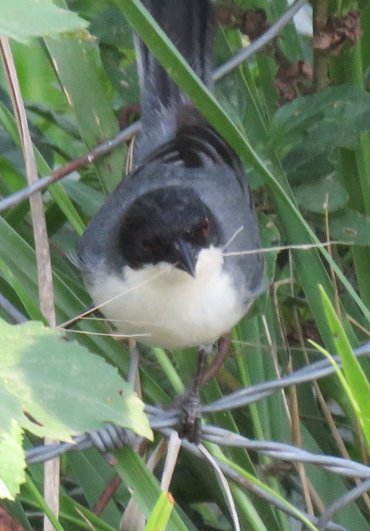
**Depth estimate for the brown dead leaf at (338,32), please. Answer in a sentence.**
The brown dead leaf at (338,32) has a depth from the camera of 280 mm.

